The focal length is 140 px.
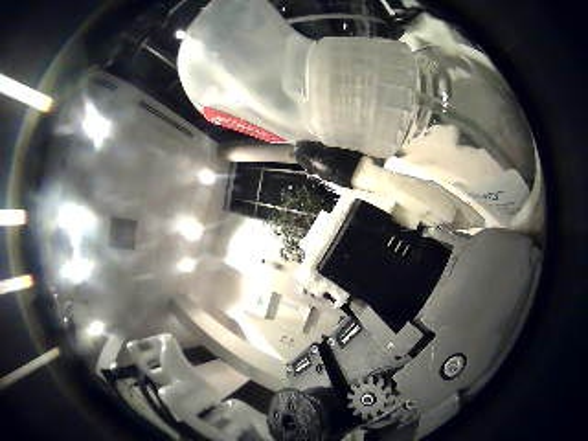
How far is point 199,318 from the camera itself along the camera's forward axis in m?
2.624

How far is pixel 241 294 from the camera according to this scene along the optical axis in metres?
3.571

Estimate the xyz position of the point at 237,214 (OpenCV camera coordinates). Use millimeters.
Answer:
(-1504, -55, 3928)

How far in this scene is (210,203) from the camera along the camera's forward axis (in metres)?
3.595

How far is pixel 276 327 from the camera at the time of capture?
310.9 centimetres

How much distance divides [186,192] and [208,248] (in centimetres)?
177.8

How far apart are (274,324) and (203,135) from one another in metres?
5.203

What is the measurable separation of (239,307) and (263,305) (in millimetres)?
805

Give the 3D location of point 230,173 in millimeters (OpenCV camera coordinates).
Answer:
(-1799, -1277, 3982)

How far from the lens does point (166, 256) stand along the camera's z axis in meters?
2.602

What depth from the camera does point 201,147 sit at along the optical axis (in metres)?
2.915

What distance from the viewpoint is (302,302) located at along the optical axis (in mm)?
3116

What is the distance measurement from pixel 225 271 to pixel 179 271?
1.360 metres

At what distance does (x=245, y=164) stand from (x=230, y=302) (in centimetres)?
427.7

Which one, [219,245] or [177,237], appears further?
[219,245]

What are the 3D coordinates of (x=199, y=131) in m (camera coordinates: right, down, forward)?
(-2.183, -2.034, 2.694)

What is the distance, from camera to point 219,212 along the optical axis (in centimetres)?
394.3

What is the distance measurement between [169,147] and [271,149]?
223.9cm

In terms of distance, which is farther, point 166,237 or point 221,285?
point 221,285

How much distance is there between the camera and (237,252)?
3.711m
